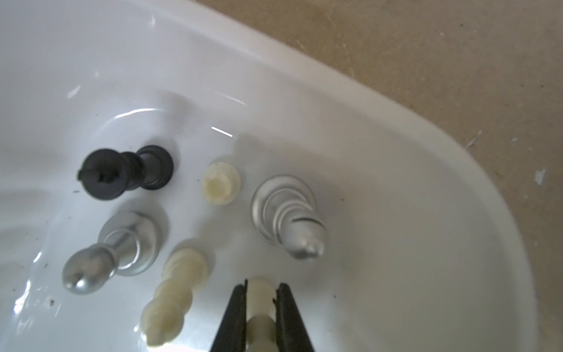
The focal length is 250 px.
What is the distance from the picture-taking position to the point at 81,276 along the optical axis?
7.2 cm

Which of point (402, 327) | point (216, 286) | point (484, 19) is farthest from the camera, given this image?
point (484, 19)

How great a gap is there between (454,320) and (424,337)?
0.042ft

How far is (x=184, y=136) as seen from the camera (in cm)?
10.8

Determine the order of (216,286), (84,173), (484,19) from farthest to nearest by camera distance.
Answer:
(484,19) > (216,286) > (84,173)

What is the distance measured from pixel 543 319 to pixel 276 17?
7.91 inches

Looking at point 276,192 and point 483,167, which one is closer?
point 276,192

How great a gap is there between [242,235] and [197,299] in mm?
34

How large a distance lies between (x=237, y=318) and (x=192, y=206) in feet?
0.17

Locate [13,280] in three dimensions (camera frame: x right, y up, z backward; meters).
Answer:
(-0.112, -0.041, -0.097)

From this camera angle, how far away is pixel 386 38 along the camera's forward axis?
128mm

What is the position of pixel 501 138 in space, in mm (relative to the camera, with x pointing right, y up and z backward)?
(114, 19, -141)

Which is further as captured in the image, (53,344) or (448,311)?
(53,344)

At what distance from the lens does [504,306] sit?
6.8 centimetres

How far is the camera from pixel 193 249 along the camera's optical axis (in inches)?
4.40

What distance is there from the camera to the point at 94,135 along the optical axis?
10.1 cm

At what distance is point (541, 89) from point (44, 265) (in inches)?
10.17

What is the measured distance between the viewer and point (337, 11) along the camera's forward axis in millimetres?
123

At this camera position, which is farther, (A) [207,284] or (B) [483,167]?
(B) [483,167]

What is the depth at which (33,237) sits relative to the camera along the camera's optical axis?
0.10 m

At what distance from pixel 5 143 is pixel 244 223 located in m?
0.09

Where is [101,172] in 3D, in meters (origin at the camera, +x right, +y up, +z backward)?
(-0.052, 0.001, -0.067)

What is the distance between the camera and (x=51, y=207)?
99mm
